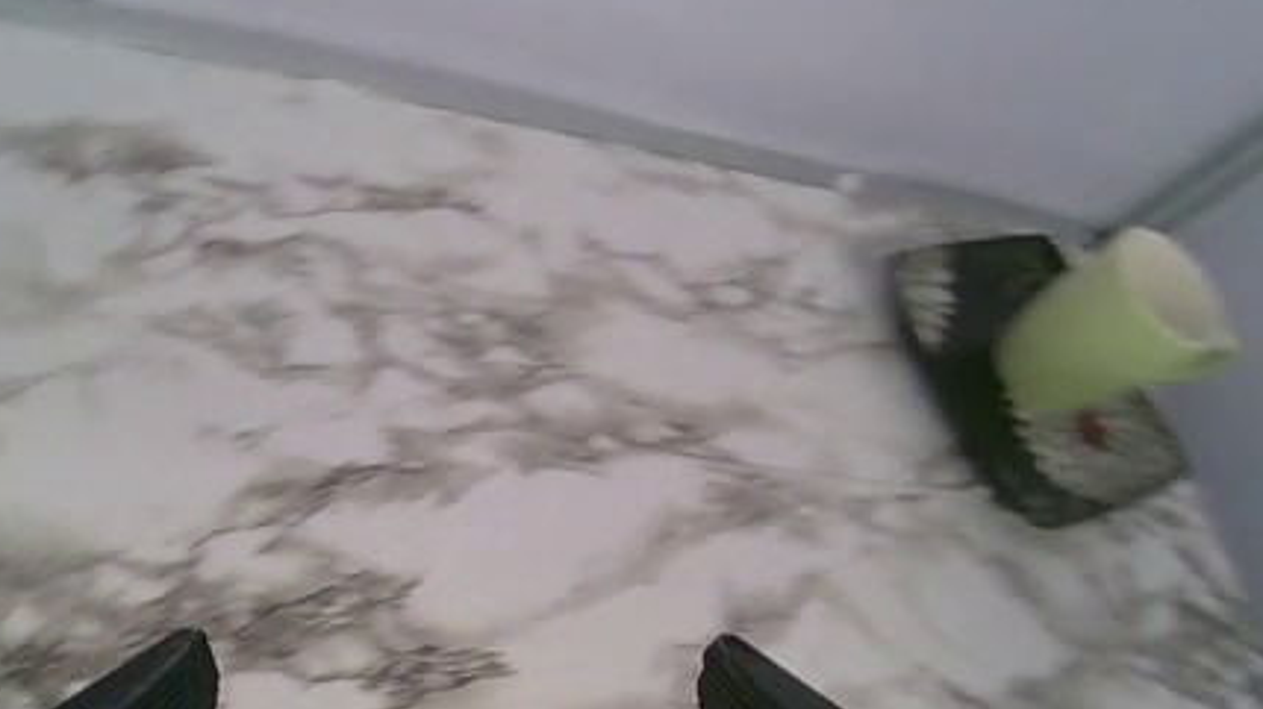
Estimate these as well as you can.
The pale green cup at (1134, 319) has a width of 8.3 centimetres.
The 3D distance between the dark flower-patterned tray at (1076, 466) and the pale green cup at (1134, 319) comes to 11.5 centimetres.
